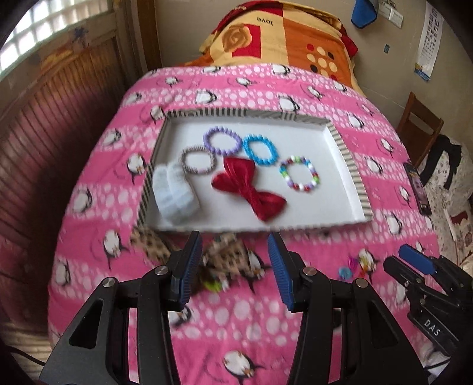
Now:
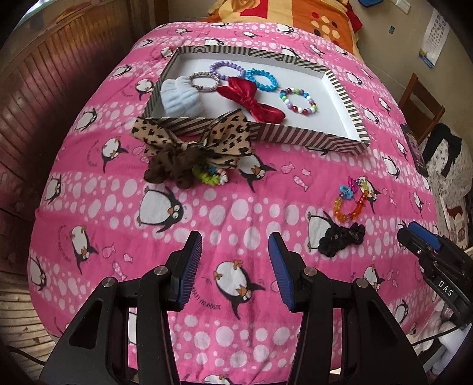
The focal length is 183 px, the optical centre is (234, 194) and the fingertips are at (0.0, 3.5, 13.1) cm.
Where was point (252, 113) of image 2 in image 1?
[251, 207]
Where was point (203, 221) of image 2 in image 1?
[210, 321]
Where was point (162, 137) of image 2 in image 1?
[161, 248]
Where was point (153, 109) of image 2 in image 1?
[148, 206]
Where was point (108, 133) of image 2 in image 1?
[107, 224]
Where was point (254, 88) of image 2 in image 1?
[252, 168]
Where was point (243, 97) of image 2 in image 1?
[240, 186]
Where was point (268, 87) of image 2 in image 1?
[267, 161]
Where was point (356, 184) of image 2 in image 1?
[356, 261]
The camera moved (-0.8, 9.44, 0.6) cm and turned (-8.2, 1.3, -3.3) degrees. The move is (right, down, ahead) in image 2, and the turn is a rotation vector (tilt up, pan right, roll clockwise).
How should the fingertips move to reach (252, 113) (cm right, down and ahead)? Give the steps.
In image 1: (251, 207)
Lens distortion: too large to triangulate
Depth by eye: about 23.5 cm
Right of the camera: about 2.5 cm
Down from the camera: about -11.1 cm
Offset = (right, down, depth) - fingertips = (2.5, -11.1, 23.5) - (0.0, 3.5, 13.1) = (2.5, -14.6, 10.4) cm
Between the fingers? no
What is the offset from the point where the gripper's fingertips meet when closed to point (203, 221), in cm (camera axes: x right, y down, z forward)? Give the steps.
In image 1: (210, 321)
Lens distortion: too large to triangulate
Depth by eye: about 18.9 cm
Right of the camera = (x - centre x) * depth / focal length = (203 - 234) * 18.9 / 183 = -3.2 cm
Down from the camera = (y - centre y) * depth / focal length = (221 - 194) * 18.9 / 183 = 2.8 cm
Offset = (right, down, depth) - fingertips = (-3.2, 2.8, 18.9) - (0.0, 3.5, 13.1) = (-3.2, -0.7, 5.8) cm
Between the fingers? no
